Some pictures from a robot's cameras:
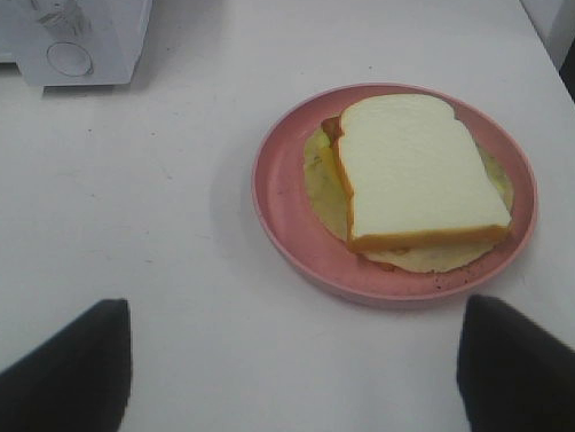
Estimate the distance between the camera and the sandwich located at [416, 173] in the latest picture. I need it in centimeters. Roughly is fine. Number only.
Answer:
40
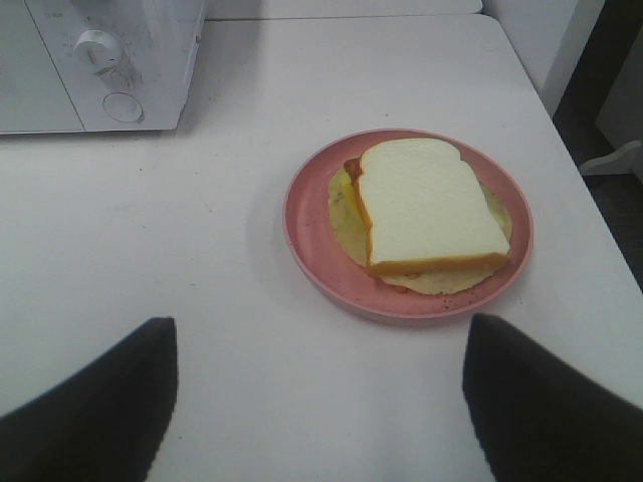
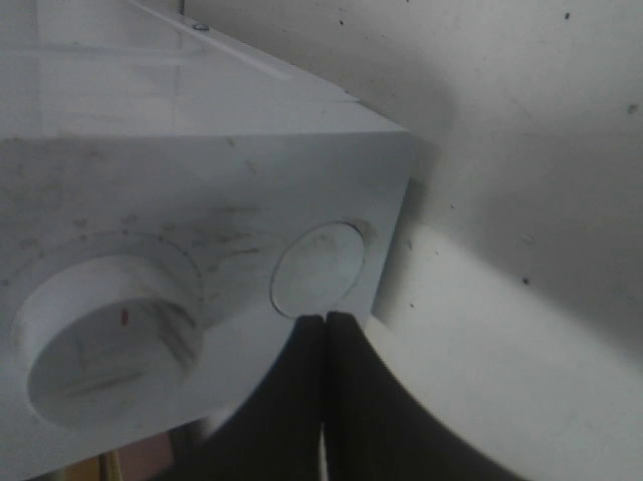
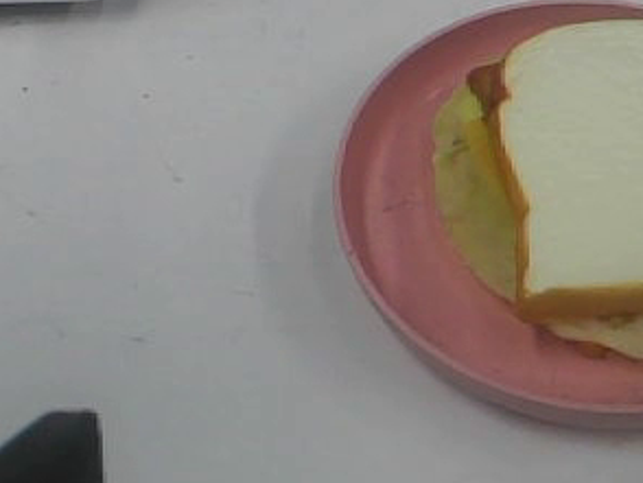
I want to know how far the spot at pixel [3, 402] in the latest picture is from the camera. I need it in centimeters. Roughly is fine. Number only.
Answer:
41
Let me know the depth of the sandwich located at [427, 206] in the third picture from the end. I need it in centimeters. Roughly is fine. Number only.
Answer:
40
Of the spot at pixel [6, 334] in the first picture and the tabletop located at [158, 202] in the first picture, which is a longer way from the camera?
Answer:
tabletop located at [158, 202] in the first picture
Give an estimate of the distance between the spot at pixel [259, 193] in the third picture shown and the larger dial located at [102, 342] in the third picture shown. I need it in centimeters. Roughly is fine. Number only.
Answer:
5
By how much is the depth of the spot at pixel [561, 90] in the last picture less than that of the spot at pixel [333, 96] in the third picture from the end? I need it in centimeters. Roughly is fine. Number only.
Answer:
16
